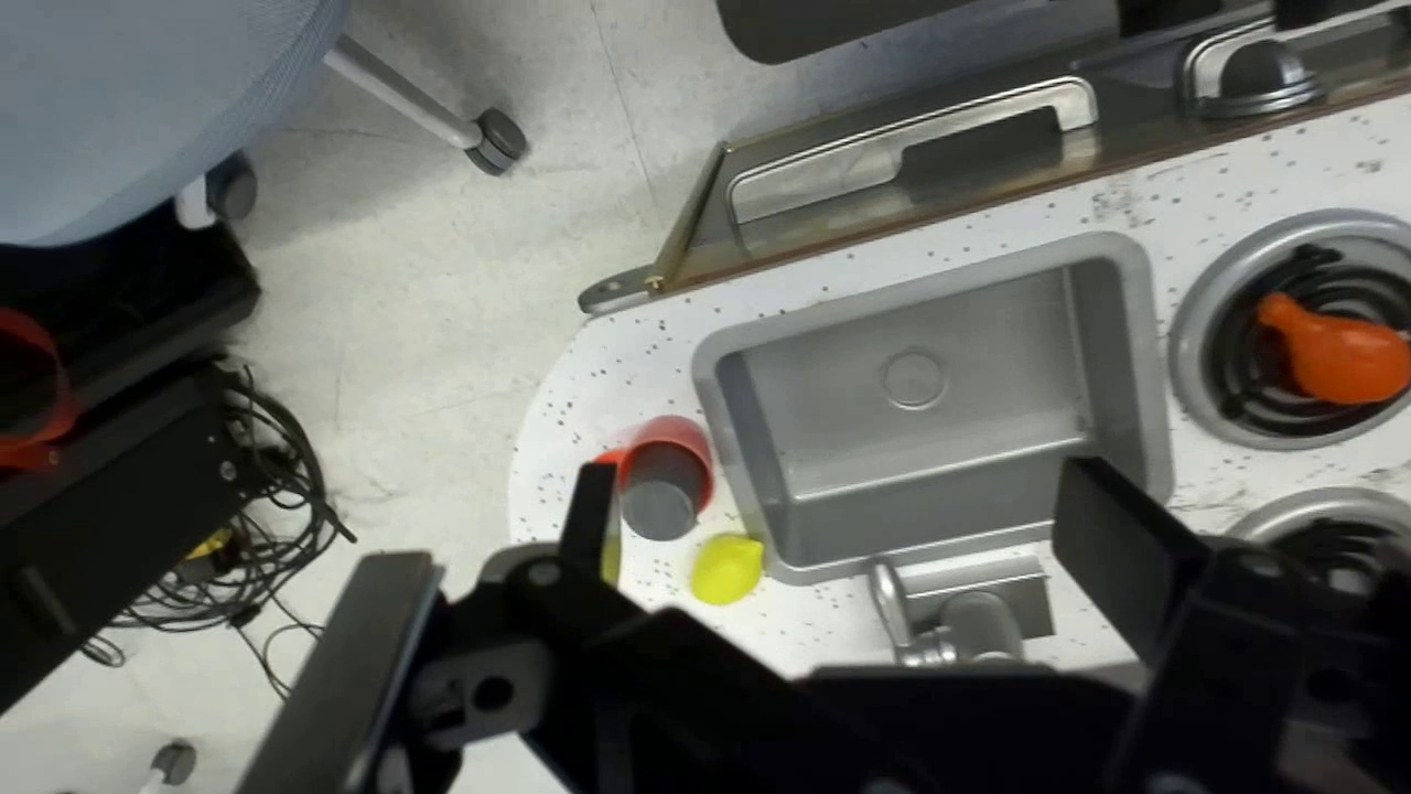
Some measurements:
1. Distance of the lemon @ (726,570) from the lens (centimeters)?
The lemon @ (726,570) sits about 50.2 centimeters away.
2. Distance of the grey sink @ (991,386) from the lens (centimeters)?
The grey sink @ (991,386) sits about 52.3 centimeters away.
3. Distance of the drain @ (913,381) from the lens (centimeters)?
The drain @ (913,381) sits about 53.0 centimeters away.
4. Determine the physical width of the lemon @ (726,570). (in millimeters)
My estimate is 46 millimeters.
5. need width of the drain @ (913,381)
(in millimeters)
I'd estimate 41 millimeters.
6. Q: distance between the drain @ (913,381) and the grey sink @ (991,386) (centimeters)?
Close to 4.9 centimeters.
